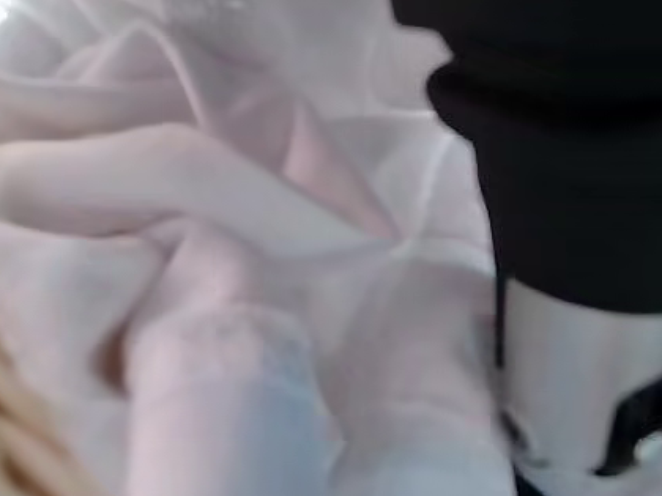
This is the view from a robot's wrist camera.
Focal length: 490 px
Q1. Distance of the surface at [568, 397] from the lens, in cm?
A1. Around 10.1 cm.

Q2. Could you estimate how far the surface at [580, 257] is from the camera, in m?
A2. Around 0.085 m.

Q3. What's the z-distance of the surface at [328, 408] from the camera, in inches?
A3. Around 3.9 in.

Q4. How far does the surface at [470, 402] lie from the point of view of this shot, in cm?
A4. Around 10.4 cm.

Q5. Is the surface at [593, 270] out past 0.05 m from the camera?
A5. Yes.

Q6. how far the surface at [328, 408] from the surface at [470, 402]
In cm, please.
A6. Around 2.9 cm.

